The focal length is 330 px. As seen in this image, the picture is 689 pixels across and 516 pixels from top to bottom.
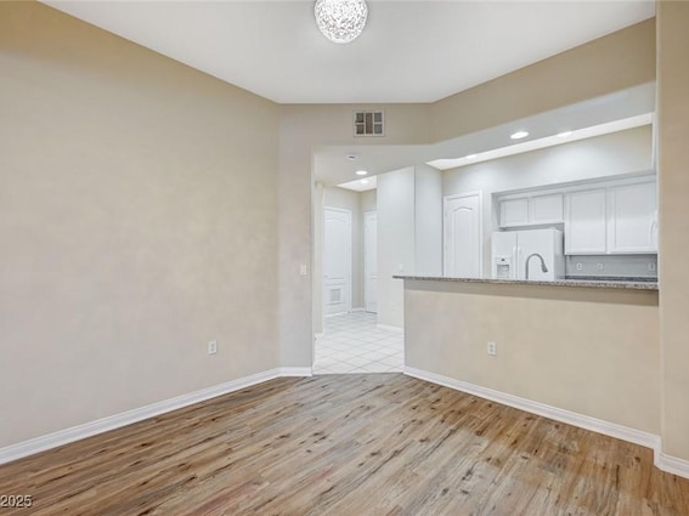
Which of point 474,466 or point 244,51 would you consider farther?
point 244,51

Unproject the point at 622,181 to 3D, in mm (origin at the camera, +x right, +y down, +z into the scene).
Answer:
(3730, -1026, 4373)

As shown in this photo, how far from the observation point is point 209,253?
306 centimetres

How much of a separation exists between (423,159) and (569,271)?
3006mm

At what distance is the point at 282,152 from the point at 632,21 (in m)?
3.03

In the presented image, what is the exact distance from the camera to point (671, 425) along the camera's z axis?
1911 mm

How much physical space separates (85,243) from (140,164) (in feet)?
2.36

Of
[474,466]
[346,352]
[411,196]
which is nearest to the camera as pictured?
[474,466]

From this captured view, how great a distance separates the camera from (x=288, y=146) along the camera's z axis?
11.8 feet

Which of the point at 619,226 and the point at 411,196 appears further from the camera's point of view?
the point at 411,196

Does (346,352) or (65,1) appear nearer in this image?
(65,1)

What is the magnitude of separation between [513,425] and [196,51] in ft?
12.6

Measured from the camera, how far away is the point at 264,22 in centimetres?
236

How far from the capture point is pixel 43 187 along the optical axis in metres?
2.23

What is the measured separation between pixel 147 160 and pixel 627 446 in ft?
13.3

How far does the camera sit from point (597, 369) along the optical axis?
2396 mm

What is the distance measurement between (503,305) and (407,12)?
2380 millimetres

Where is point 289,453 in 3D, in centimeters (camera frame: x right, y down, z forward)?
(-35, 127, 218)

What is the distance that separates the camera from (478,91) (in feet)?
10.3

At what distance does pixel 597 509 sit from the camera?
5.35ft

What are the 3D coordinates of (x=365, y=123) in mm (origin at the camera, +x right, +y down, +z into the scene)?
(223, -1432, 3534)

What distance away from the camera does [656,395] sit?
2162 millimetres

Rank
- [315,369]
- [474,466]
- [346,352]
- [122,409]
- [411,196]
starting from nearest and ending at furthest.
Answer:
[474,466], [122,409], [315,369], [346,352], [411,196]
